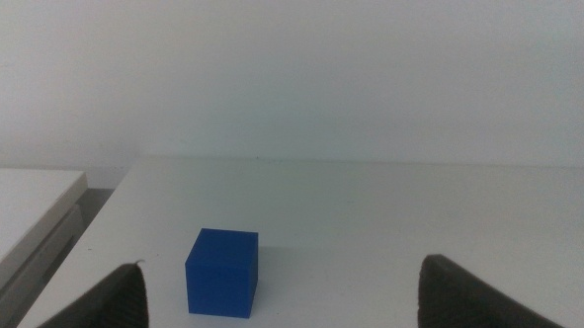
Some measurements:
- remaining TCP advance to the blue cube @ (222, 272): 19.2 cm
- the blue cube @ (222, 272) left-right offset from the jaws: 3.9 cm left
